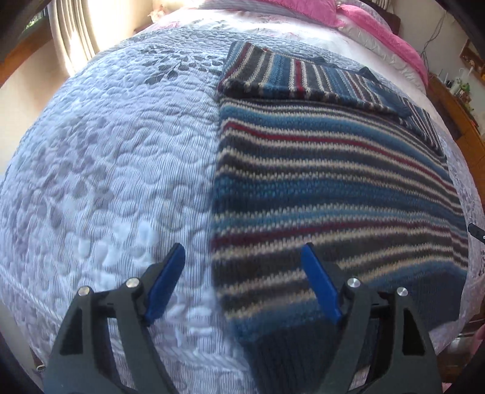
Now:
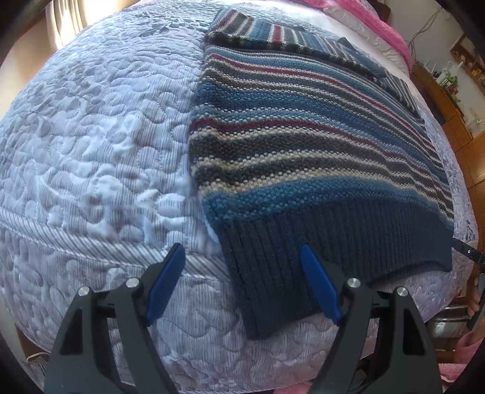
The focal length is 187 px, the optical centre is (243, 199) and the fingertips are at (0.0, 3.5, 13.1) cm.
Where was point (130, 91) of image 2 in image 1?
[139, 180]
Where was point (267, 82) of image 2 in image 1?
[293, 160]
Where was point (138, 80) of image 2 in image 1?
[147, 163]
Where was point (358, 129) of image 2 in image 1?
[385, 208]
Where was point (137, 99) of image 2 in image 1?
[148, 197]
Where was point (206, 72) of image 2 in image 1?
[224, 157]
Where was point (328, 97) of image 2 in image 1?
[358, 171]
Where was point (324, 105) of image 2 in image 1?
[353, 187]
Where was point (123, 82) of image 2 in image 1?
[130, 162]
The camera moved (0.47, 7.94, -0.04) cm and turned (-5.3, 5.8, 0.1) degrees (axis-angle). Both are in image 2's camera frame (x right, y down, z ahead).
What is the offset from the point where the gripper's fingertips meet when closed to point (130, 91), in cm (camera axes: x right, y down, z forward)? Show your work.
In image 1: (139, 180)
Lens distortion: too large to triangulate
Depth by eye ≈ 14.0 cm
Right of the camera ≈ -11.5 cm
Down from the camera ≈ -11.0 cm
Offset = (right, down, depth) − fingertips = (-11.5, -11.0, 14.0) − (0.0, 3.5, 13.1) = (-11.5, -14.5, 0.9) cm
Between the fingers? no
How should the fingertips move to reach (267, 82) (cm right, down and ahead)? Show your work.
In image 1: (293, 160)
Lens distortion: too large to triangulate
Depth by eye ≈ 18.2 cm
Right of the camera ≈ 2.8 cm
Down from the camera ≈ -13.4 cm
Offset = (right, down, depth) − fingertips = (2.8, -13.4, 18.2) − (0.0, 3.5, 13.1) = (2.8, -16.9, 5.1) cm
Between the fingers? no
